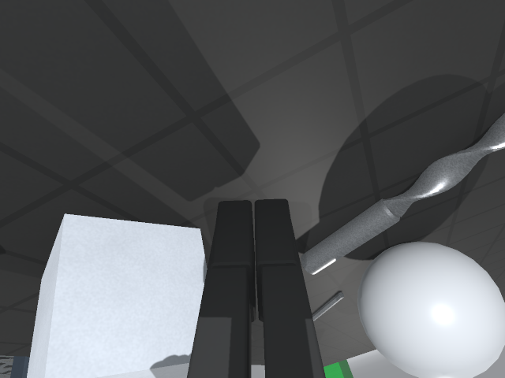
### how far ahead along the gripper direction is the driver bit near <328, 305>
Close to 7.0cm.

### Would you say the drill bit near <395, 207> is less than 3cm from the gripper's fingertips? Yes or no?
no

### teleop check: sideways distance from claw to the driver bit near <328, 305>?
Estimate: 5.9cm right.

### how far is the surface at <339, 118> in front of gripper along the direction its pointing
0.6cm along the approach axis.

### find the forward offset of the surface at <321, 127> from the fingertips along the tool axis
0.6cm from the fingertips.

### whats the distance gripper tips -> the block near <118, 301>
4.3cm away.

### Camera view: the ball near <432, 311> left or right of the gripper?
The ball near <432, 311>? right.

